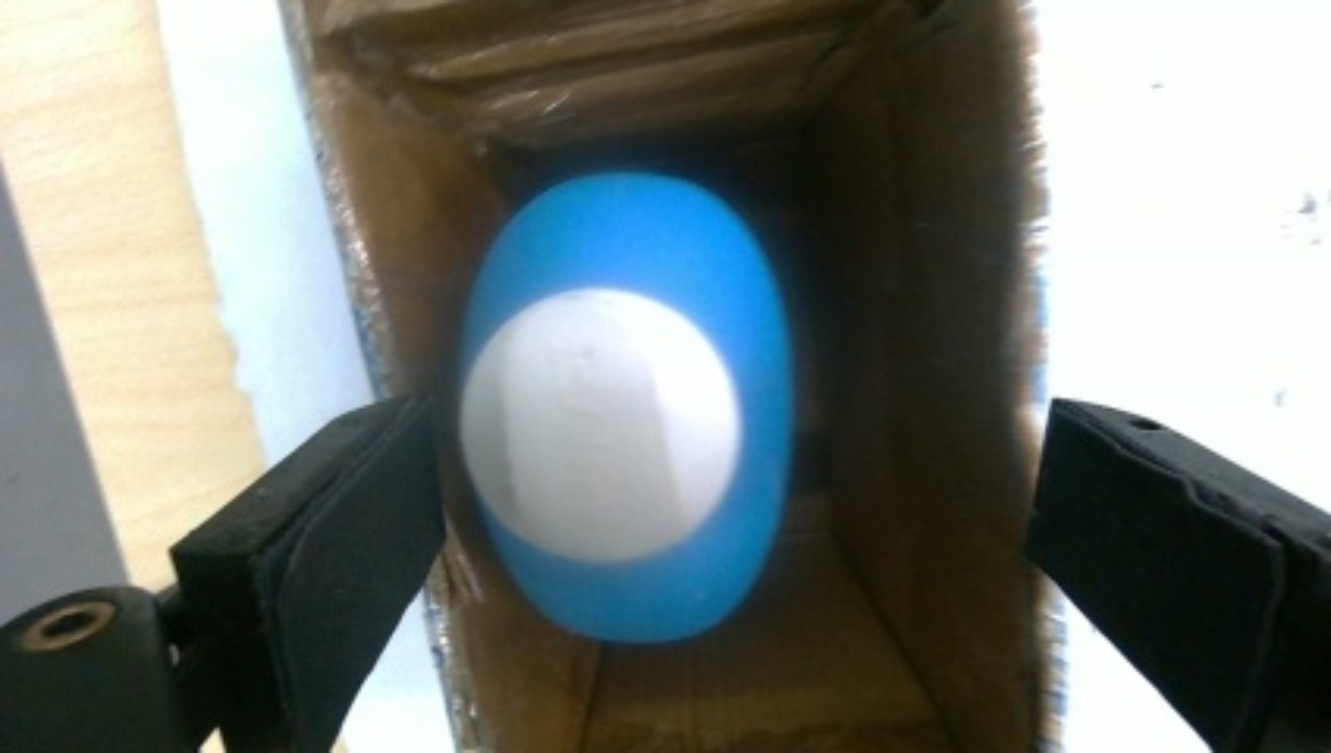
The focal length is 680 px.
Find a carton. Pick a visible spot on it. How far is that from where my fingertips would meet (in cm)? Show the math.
Where the fingertips would meet: at (728, 416), depth ~ 11.2 cm
Carton: at (839, 108), depth ~ 18.2 cm
Forward = object depth - fingertip depth = 18.2 - 11.2 = 7.0 cm
Right of the fingertips ~ 3.7 cm
Down from the fingertips ~ -7.9 cm
Distance = sqrt(forward**2 + right**2 + down**2) = sqrt(7.0**2 + 3.7**2 + (-7.9)**2) = 11.2 cm
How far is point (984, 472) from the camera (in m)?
0.119
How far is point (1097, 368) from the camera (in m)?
0.271
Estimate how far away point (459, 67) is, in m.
0.128
